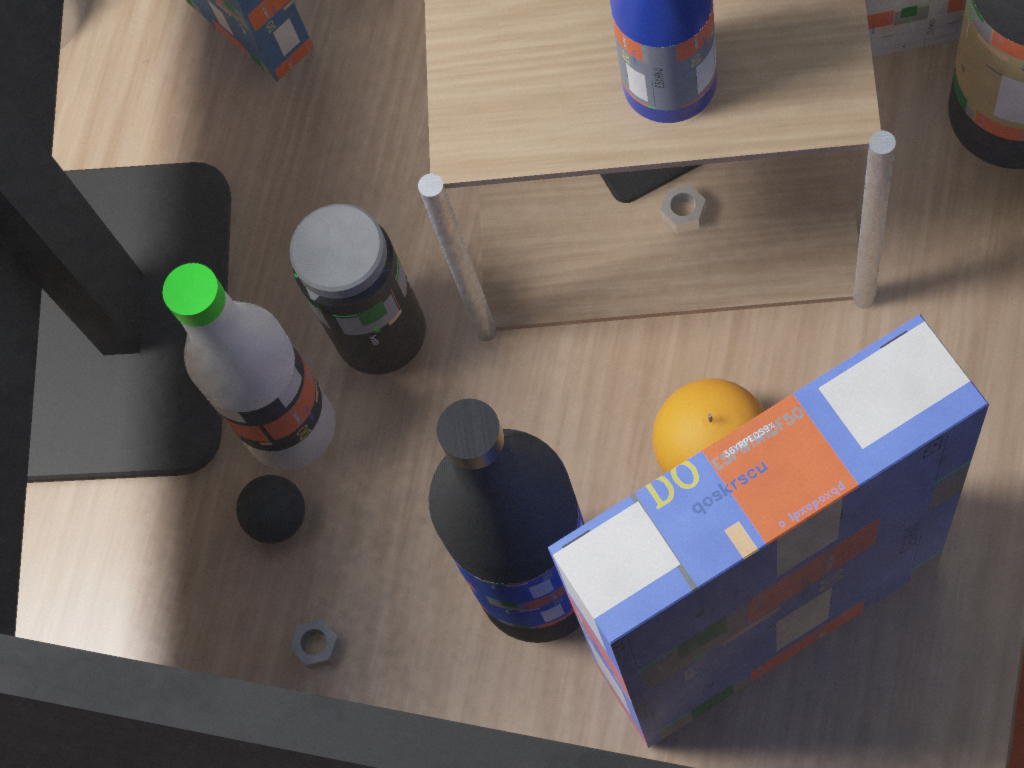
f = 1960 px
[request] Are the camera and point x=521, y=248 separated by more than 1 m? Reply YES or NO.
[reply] YES
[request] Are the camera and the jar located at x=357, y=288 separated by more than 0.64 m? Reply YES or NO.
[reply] YES
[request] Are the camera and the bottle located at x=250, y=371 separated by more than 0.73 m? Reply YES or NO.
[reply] YES
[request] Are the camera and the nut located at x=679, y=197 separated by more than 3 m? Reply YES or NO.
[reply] NO
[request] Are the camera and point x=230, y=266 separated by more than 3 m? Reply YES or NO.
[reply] NO
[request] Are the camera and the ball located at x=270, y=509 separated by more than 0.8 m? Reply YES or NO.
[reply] YES
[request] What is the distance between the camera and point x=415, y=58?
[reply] ~1.34 m
